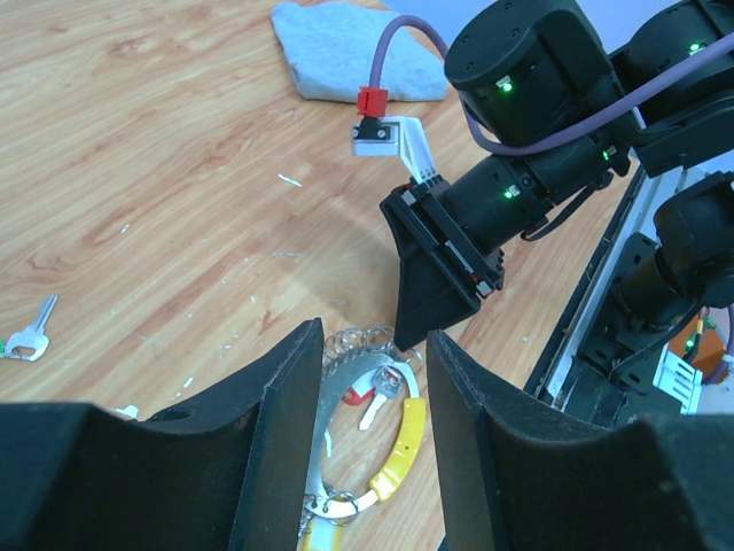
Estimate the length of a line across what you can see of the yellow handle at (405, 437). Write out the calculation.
Real span ~ 7.9 cm
Endpoints: (380, 499), (422, 398)
Span in pixels = sqrt((422 - 380)**2 + (499 - 398)**2) = 109 px
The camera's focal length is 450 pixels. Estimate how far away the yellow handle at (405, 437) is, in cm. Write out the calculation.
Distance from the camera = focal length * real span / span in pixels = 450 * 7.9 / 109 = 32.6 cm
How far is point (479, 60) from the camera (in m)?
0.231
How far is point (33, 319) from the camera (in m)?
0.325
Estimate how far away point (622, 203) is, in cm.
55.2
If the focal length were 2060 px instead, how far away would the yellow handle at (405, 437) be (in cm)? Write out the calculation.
Distance from the camera = focal length * real span / span in pixels = 2060 * 7.9 / 109 = 149.3 cm
